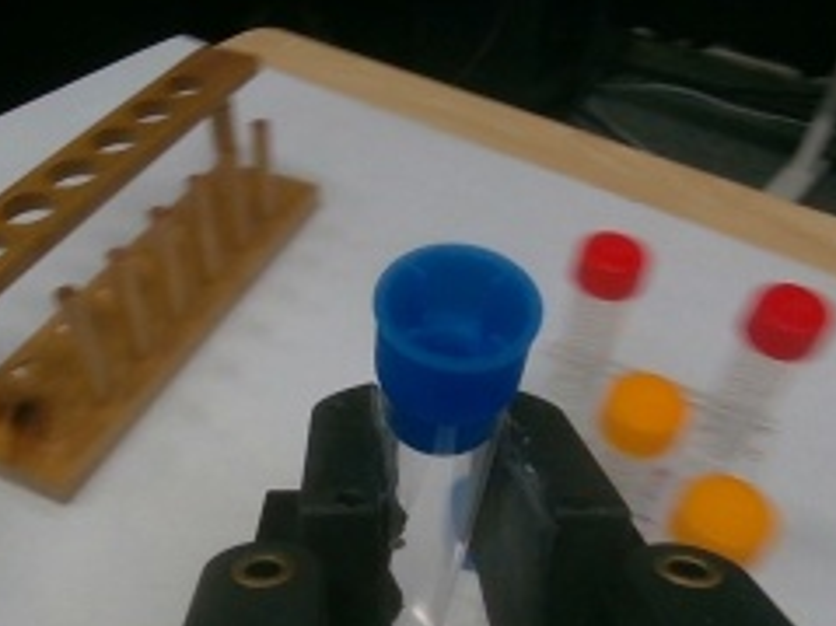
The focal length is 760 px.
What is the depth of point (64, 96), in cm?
55.6
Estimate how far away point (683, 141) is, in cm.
175.3
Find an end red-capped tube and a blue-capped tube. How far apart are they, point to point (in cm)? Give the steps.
End red-capped tube: pixel (610, 257), depth ≈ 21.7 cm
Blue-capped tube: pixel (456, 299), depth ≈ 6.4 cm
Difference across the image ≈ 7.3 cm
Depth difference = 21.7 − 6.4 = 15.3 cm
Straight-line distance = √(difference across the image² + depth difference²) = √(7.3² + 15.3²) = 17.0 cm
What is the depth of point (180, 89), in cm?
39.0
